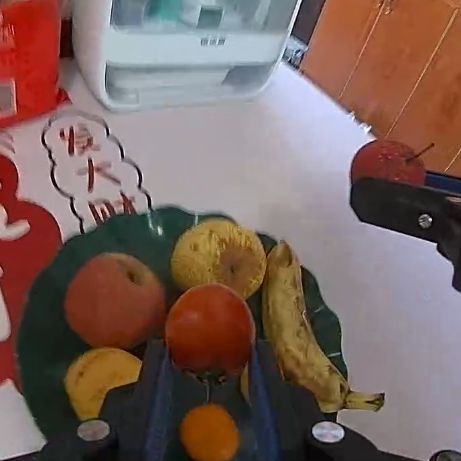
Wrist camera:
### Seen from the camera, does the smooth orange-red round tomato at (208,327) have to move closer or farther to get over to the dark green leaf-shaped plate at (45,279)?
Farther.

### Which way along the image's horizontal axis does the small orange mandarin at (208,433) need to go to meet the brown-spotted banana at (295,324)? Reply with left or right.
Right.

### To sit in the horizontal centre of the image, should the pale red apple at (112,299) move right or left?
Right.

### In this photo, with respect to the yellow wrinkled apple at (219,257), does the dark green leaf-shaped plate at (45,279) appear left or right?
Left.

### To place the dark green leaf-shaped plate at (45,279) at the small orange mandarin at (208,433), would a person move it down or up in the picture?
Down.

### Given a 0.01 m finger opening, is the smooth orange-red round tomato at (208,327) too wide? Return a boolean.
True

### From the camera's view, does the smooth orange-red round tomato at (208,327) sit to the right or to the left of the dark green leaf-shaped plate at (45,279)?
Right.

### The smooth orange-red round tomato at (208,327) is where the brown-spotted banana at (295,324) needs to go. Does it have to move closer to the camera or farther from the camera?
Closer.

